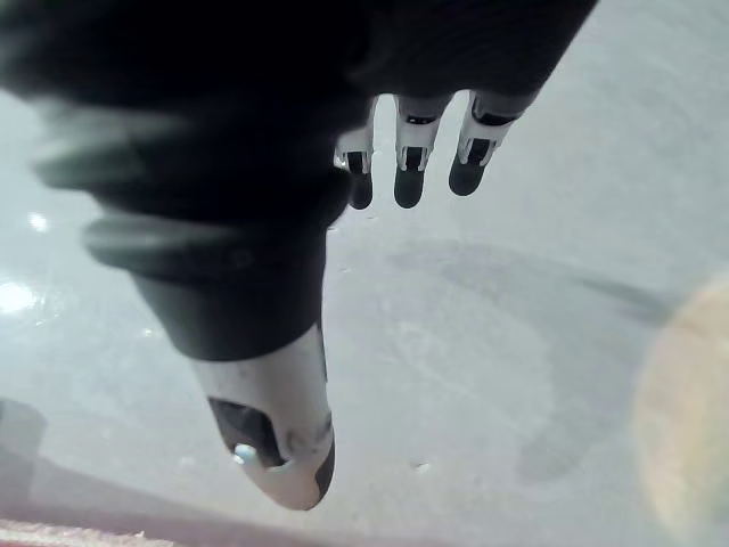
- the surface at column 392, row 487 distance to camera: 17.3 cm.
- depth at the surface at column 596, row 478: 17.8 cm.
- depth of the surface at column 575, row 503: 17.5 cm.
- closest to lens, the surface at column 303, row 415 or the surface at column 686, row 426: The surface at column 303, row 415.
